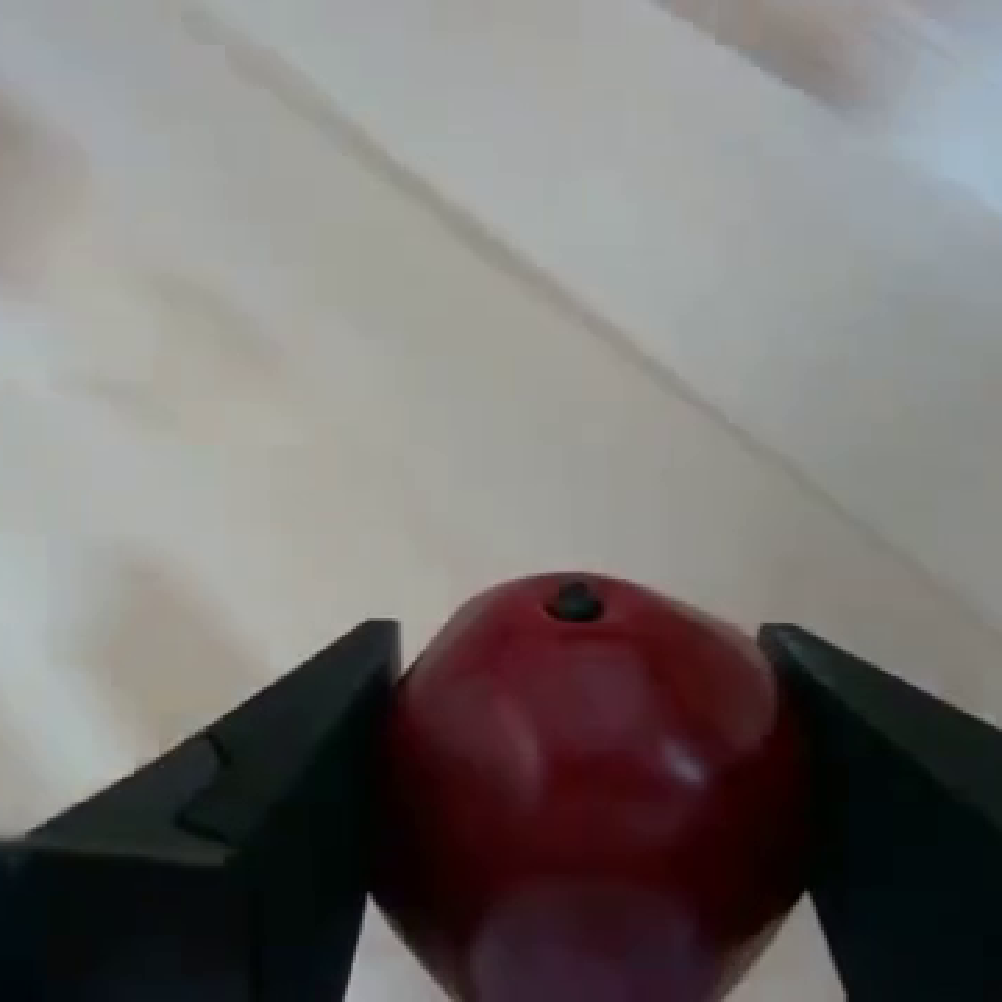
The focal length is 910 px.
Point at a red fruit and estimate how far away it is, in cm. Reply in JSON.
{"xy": [594, 847], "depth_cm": 7.6}
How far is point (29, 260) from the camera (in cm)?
19.5
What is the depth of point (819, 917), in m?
0.089
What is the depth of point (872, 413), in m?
0.125
